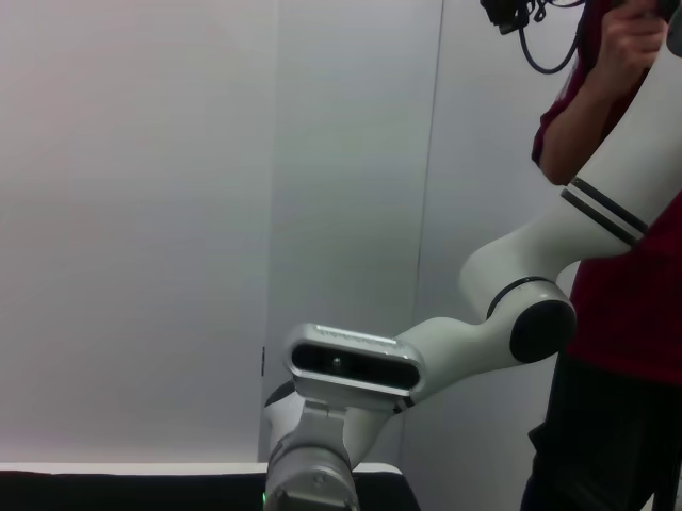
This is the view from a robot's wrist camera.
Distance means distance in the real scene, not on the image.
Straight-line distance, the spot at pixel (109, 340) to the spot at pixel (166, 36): thirty-eight centimetres.
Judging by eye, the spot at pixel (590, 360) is ninety-five centimetres from the camera.
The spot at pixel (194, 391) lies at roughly eighty-five centimetres from the camera.
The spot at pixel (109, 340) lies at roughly eighty-two centimetres from the camera.
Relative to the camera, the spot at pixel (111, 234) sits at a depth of seventy-nine centimetres.
